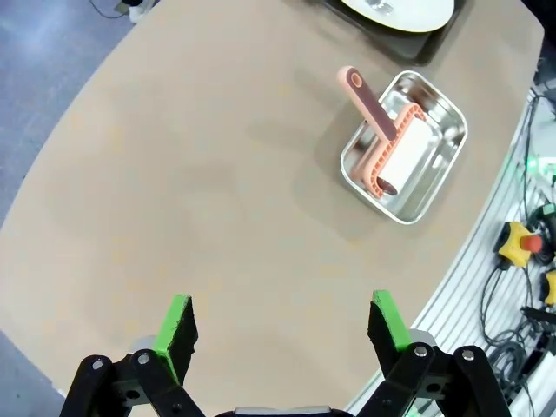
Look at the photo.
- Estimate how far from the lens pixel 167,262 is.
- around 38.5 cm
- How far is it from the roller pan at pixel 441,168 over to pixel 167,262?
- around 38.4 cm
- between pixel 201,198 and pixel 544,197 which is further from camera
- pixel 544,197
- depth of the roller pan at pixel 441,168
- around 38.4 cm
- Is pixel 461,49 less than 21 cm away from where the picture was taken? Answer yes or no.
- no
